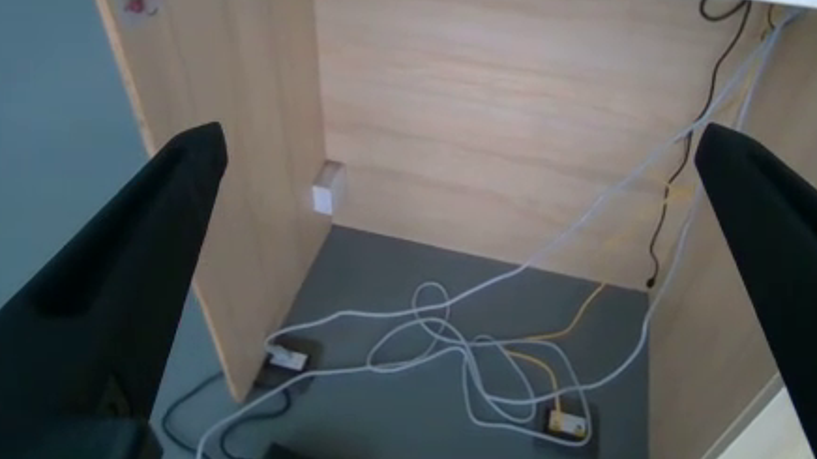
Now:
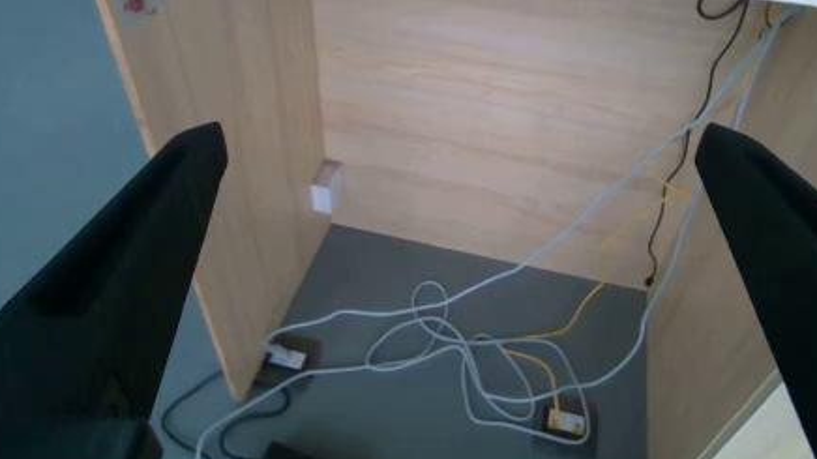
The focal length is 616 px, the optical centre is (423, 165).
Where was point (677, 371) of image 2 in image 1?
[679, 374]
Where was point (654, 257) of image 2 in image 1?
[656, 259]
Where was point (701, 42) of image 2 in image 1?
[703, 43]
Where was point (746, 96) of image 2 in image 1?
[749, 98]
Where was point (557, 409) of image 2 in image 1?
[558, 410]
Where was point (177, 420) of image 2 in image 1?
[177, 421]
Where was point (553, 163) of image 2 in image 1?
[555, 165]
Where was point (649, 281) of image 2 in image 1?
[650, 283]
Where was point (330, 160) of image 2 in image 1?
[332, 161]
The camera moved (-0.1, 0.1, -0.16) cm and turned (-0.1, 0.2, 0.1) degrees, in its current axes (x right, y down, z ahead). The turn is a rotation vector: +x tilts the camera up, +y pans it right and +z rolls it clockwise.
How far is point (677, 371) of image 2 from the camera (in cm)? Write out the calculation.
In image 1: (679, 374)
Lens distortion: small
Corrected for the turn = (679, 374) rotated by (0.1, -0.2, -0.1) degrees = (677, 372)
Shift in y = 372 − 371 = 1 px, too small to triangulate
Estimated depth ≈ 100.4 cm
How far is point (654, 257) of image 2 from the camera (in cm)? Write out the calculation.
In image 1: (656, 259)
Lens distortion: small
Corrected for the turn = (656, 259) rotated by (0.1, -0.2, -0.1) degrees = (654, 257)
Shift in x = 654 − 654 = 0 px, too small to triangulate
Estimated depth ≈ 119.5 cm
